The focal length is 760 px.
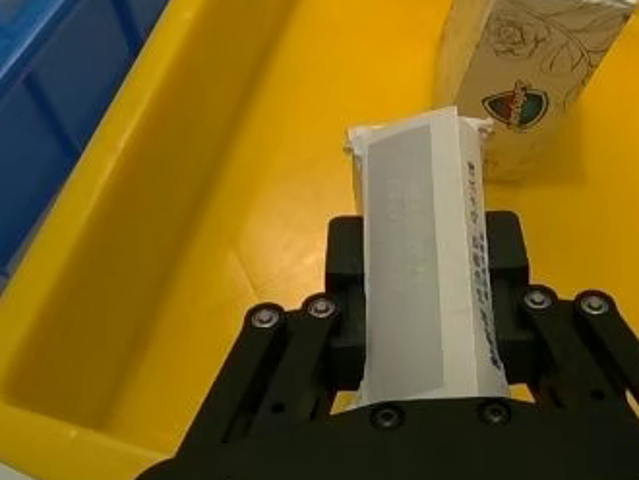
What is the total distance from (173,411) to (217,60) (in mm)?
108

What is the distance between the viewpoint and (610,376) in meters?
0.139

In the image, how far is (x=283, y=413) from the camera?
135 mm

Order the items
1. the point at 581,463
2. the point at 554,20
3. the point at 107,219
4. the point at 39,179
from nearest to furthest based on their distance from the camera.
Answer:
1. the point at 581,463
2. the point at 554,20
3. the point at 107,219
4. the point at 39,179

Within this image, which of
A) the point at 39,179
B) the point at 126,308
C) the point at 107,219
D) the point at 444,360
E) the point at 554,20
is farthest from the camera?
the point at 39,179

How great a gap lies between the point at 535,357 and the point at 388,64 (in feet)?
0.540

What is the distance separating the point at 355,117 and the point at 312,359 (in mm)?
149

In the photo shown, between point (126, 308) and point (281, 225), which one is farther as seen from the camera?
point (281, 225)

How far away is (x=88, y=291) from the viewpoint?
20.4cm

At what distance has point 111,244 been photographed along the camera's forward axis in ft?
0.690

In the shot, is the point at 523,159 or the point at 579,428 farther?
the point at 523,159

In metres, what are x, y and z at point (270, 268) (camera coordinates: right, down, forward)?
(-0.016, 0.009, 0.254)

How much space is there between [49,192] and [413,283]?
16.2 cm

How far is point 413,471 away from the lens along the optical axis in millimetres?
116

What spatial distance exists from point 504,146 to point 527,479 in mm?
141

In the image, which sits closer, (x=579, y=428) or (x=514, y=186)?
(x=579, y=428)

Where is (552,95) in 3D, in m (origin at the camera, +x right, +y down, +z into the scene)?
(0.066, -0.041, 0.208)

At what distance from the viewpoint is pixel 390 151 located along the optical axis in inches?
6.33

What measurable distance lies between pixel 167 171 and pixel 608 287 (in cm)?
14.7

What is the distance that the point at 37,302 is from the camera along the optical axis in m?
0.185

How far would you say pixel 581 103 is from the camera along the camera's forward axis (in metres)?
0.275

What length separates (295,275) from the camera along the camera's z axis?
25.3 centimetres

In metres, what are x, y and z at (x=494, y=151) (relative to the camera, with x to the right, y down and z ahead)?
(0.056, -0.028, 0.240)
